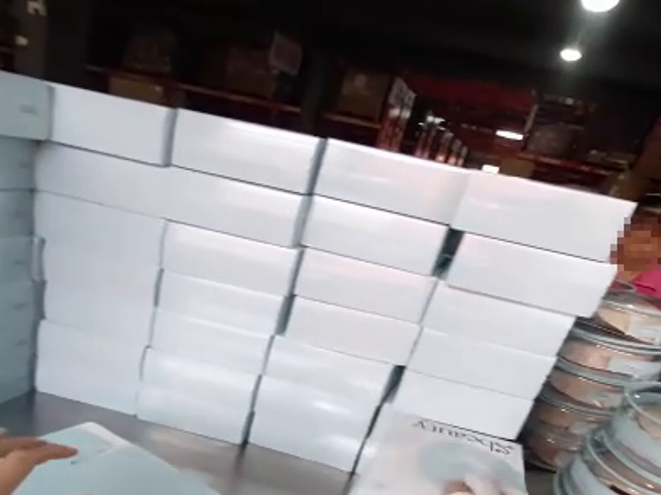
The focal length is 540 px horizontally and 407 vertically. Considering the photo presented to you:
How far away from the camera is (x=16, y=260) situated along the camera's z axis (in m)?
0.629

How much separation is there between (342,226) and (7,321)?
0.422 meters

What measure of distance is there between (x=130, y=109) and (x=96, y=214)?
5.76 inches

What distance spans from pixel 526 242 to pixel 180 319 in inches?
15.36

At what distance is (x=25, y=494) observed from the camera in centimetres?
43.1

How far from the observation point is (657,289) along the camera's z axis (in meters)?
1.406

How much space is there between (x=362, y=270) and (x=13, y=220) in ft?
1.252

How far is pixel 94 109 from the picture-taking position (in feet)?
1.900

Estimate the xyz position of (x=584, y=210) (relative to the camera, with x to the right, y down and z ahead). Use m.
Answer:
(0.213, -0.039, 0.439)

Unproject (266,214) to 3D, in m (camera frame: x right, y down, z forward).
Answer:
(-0.058, -0.038, 0.556)

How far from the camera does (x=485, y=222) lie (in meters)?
0.467

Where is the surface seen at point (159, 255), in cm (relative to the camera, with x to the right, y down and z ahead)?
(-17.7, 1.8, 60.6)

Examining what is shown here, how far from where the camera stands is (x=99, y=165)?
60.6cm

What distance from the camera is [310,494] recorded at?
0.597 meters

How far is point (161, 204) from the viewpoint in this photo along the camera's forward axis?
59.5 cm

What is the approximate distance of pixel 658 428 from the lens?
388 millimetres
